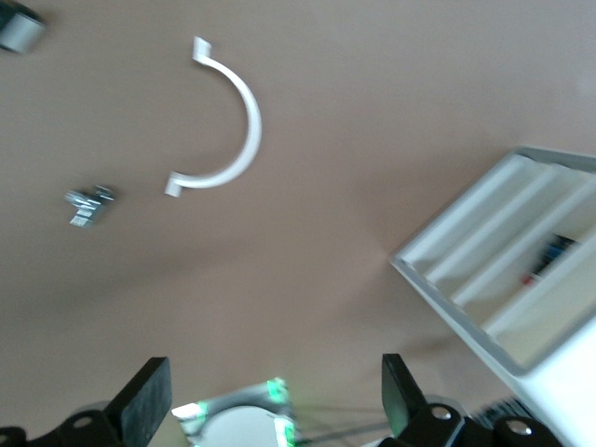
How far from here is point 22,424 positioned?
56.6 centimetres

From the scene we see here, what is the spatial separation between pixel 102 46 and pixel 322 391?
64.4 cm

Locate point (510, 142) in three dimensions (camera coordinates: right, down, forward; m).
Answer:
(0.334, -0.135, 0.570)

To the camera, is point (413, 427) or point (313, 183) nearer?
point (413, 427)

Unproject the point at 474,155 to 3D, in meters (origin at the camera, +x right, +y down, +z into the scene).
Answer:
(0.273, -0.114, 0.564)

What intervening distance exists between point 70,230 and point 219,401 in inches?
14.96

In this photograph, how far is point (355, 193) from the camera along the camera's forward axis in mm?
546

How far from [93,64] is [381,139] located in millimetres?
379

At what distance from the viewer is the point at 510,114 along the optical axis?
552mm

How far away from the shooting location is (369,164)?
0.534 m

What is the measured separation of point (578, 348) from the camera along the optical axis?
1.101ft

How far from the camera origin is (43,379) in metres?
0.547

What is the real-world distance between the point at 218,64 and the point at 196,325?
38.3cm

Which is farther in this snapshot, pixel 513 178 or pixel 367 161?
pixel 513 178

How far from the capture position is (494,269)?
456mm

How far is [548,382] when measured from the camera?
340mm
